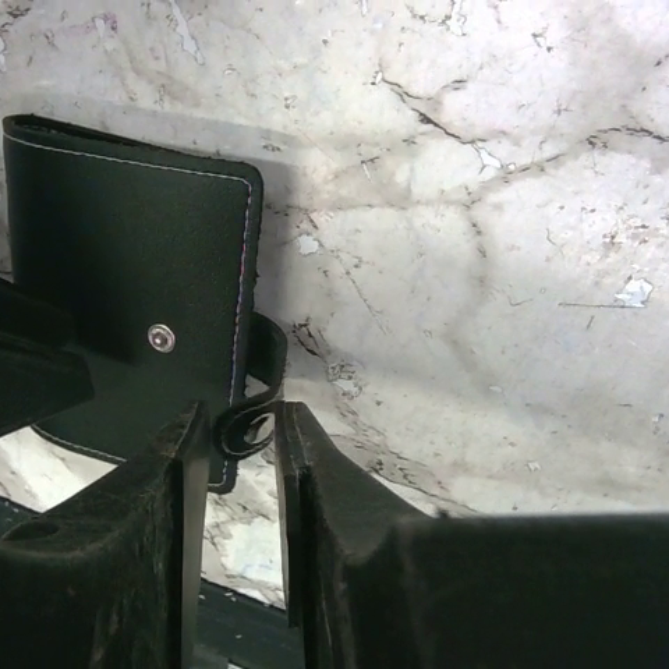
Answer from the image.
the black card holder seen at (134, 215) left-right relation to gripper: left
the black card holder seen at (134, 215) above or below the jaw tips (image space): above
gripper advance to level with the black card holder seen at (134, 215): 1.7 inches
